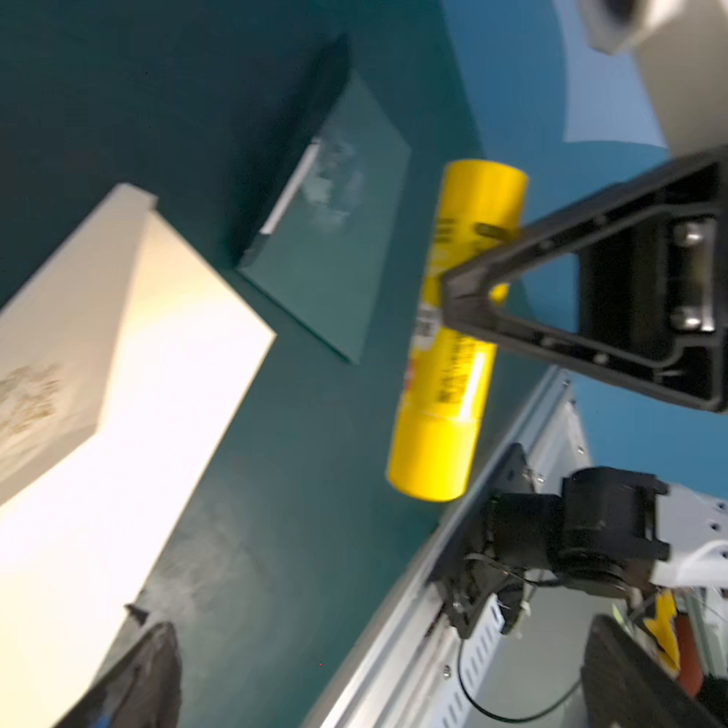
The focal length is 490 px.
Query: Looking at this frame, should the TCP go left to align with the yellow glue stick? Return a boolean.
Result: false
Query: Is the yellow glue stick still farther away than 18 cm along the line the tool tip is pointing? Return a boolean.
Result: false
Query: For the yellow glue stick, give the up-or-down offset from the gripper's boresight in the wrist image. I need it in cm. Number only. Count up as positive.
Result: 5.9
